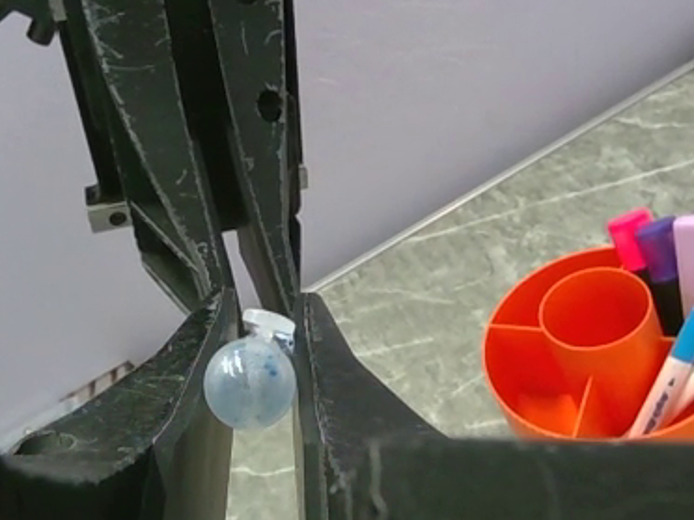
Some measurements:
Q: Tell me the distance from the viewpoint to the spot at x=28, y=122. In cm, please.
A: 62.5 cm
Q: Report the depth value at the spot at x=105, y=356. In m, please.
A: 0.802 m
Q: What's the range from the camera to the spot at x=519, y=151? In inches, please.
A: 30.8 in
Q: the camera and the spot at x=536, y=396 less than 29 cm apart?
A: Nope
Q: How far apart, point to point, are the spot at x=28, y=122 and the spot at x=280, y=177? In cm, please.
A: 50.6 cm
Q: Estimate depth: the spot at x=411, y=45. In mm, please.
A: 679 mm
